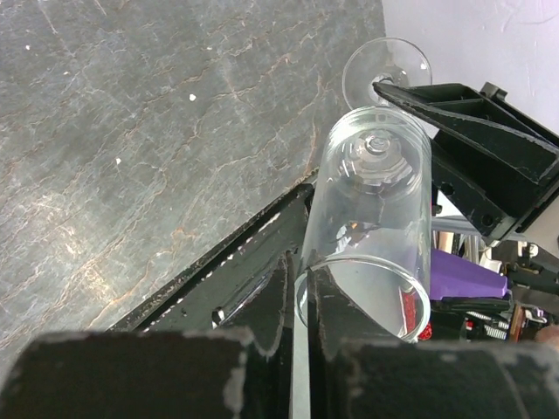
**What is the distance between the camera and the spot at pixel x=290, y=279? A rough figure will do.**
Depth: 4 inches.

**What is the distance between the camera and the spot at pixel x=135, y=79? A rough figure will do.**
Depth: 13 inches.

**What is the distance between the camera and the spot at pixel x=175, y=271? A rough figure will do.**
Depth: 15 inches.

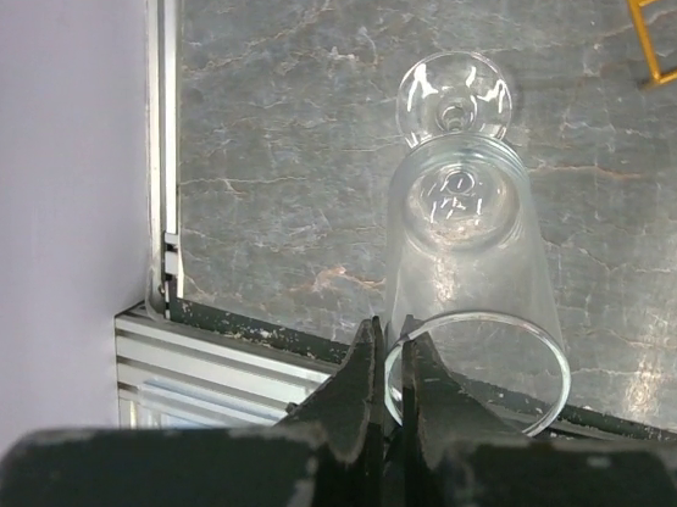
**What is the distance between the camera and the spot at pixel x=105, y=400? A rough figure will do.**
Depth: 21 inches.

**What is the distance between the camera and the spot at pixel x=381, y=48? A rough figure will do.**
Depth: 15 inches.

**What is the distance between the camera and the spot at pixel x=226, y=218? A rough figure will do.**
Depth: 18 inches.

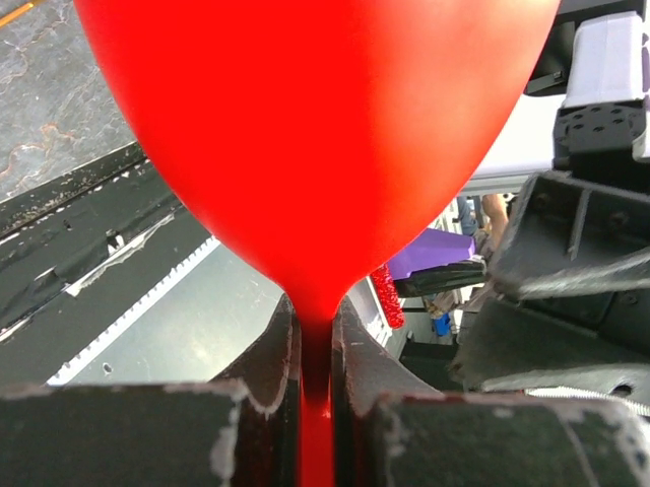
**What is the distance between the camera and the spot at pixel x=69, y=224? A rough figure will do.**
Depth: 15 inches.

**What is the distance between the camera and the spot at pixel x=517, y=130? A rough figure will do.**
Depth: 31 inches.

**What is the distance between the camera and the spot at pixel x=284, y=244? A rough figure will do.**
Depth: 4 inches.

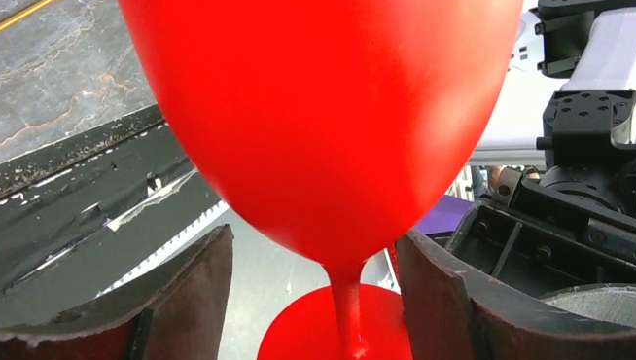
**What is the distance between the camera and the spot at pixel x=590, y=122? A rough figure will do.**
Depth: 12 inches.

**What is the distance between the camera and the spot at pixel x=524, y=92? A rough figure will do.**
Depth: 31 inches.

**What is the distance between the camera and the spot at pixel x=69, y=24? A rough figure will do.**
Depth: 14 inches.

